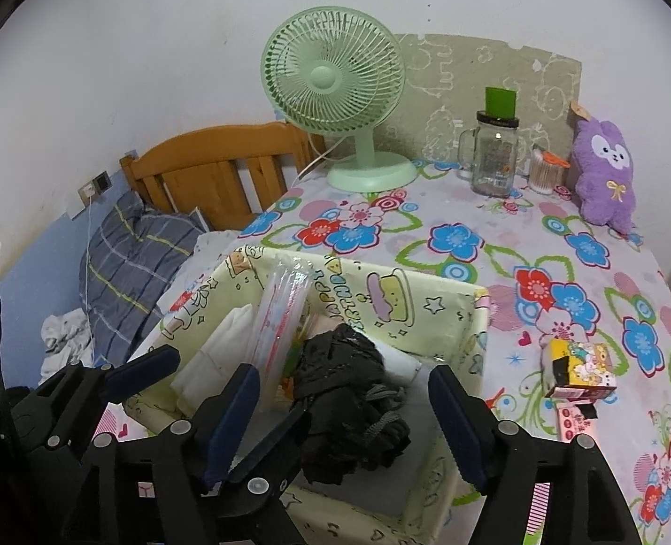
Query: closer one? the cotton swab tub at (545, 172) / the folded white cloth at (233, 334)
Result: folded white cloth
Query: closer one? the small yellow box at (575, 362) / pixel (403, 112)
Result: small yellow box at (575, 362)
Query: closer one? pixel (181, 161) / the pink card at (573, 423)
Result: pink card at (573, 423)
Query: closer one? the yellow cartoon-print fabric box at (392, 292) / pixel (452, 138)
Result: yellow cartoon-print fabric box at (392, 292)
